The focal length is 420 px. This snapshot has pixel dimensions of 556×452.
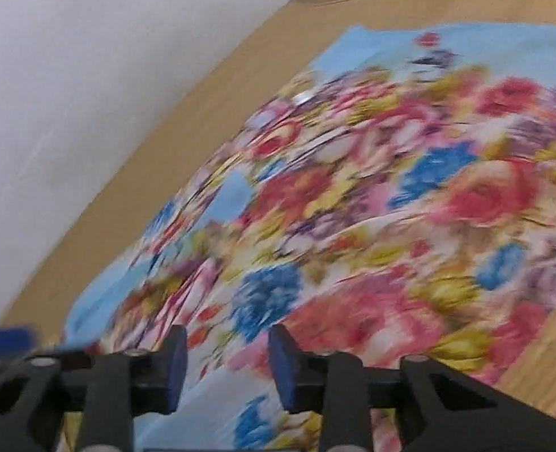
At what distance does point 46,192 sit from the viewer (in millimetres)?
689

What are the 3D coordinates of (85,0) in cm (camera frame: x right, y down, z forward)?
(-32.5, -41.3, 61.5)

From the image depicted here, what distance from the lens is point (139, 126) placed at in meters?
0.730

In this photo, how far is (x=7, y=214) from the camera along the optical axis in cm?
66.8

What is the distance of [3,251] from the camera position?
0.683 meters

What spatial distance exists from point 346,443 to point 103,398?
47mm

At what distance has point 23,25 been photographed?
0.582 meters

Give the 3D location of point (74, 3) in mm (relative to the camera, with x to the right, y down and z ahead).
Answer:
(-344, -407, 608)

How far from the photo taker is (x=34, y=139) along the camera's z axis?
65.4cm

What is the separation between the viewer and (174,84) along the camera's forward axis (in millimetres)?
733

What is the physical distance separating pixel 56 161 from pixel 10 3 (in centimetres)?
31.8

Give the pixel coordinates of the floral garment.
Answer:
[388, 235]

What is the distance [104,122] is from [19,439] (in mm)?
736

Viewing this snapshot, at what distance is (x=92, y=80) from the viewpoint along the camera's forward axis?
2.189ft

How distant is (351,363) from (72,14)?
76.0 cm
